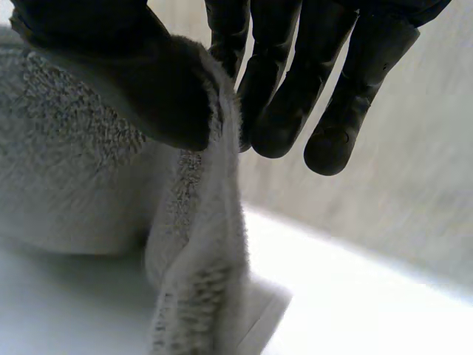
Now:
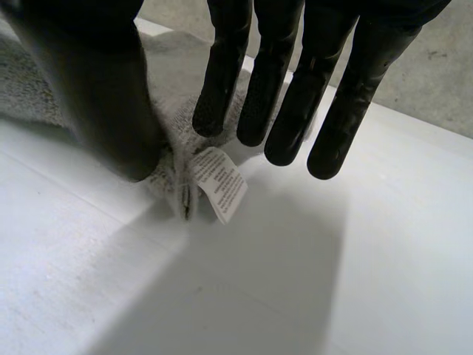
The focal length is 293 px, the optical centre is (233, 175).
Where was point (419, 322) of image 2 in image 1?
out of view
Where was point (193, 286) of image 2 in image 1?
out of view
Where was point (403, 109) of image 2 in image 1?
[427, 272]
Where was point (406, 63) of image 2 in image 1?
[423, 232]
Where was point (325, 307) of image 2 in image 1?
out of view
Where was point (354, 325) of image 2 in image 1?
out of view
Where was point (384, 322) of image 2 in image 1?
out of view
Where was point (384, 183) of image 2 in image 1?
out of view
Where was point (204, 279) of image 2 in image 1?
out of view
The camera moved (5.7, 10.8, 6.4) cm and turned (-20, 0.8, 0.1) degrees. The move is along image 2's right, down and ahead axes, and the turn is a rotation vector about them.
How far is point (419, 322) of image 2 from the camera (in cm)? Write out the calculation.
Match in image 1: out of view, so can't triangulate
Depth ≈ 13.5 cm
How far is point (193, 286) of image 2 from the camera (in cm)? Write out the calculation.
Match in image 1: out of view, so can't triangulate
Depth ≈ 11.9 cm
